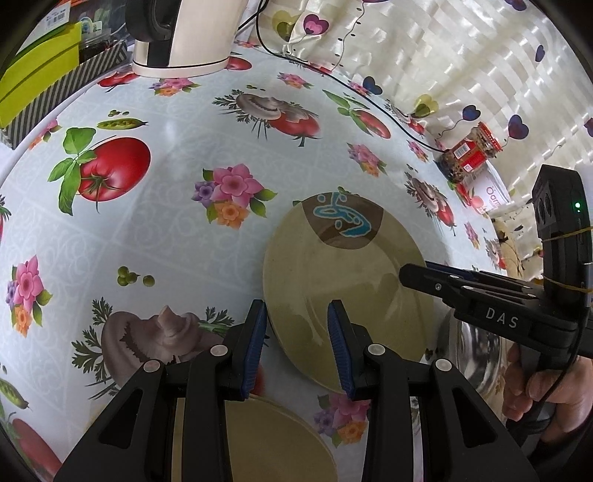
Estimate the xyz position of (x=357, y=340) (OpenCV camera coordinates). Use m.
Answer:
(0.025, 0.037, 0.086)

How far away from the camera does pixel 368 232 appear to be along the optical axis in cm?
17.8

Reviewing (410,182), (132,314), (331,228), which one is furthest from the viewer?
(410,182)

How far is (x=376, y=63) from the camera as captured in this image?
11.92 inches

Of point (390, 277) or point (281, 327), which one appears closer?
point (281, 327)

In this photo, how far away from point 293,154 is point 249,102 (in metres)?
0.091

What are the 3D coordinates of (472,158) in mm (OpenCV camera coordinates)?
(318, -163, 291)

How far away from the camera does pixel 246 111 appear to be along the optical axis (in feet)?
0.662

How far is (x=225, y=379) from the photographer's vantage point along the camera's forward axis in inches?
2.60

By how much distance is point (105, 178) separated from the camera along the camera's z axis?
0.120 m

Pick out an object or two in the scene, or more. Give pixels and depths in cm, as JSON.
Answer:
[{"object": "beige plate", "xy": [345, 282], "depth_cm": 15.8}]

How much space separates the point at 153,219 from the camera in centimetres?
12.7

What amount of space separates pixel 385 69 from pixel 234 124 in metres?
0.343

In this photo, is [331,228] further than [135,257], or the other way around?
[331,228]

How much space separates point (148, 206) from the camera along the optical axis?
129mm

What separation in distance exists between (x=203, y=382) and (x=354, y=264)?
0.439ft

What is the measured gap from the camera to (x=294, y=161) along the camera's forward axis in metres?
0.195

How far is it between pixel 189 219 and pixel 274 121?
143 mm
